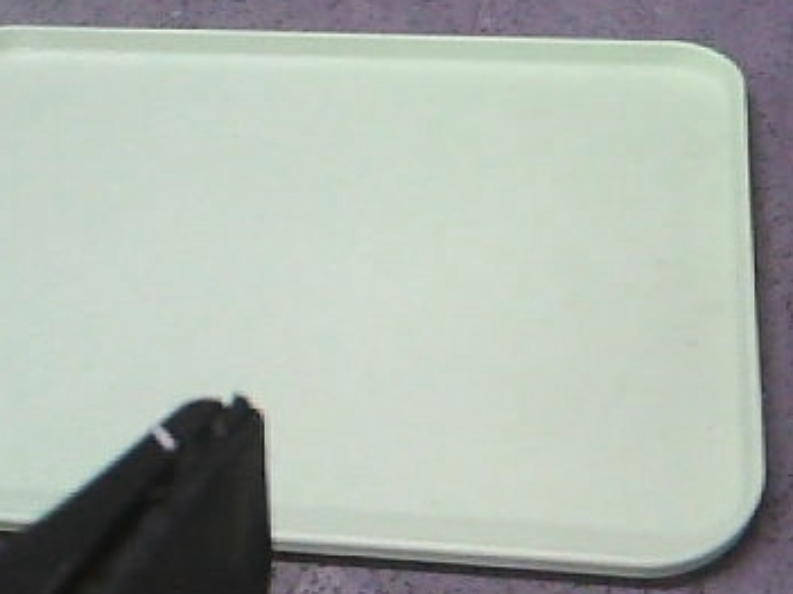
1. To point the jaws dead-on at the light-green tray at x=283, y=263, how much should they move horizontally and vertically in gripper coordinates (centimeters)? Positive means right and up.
-10.0, -10.4
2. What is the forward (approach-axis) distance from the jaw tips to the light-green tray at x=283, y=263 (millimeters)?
267
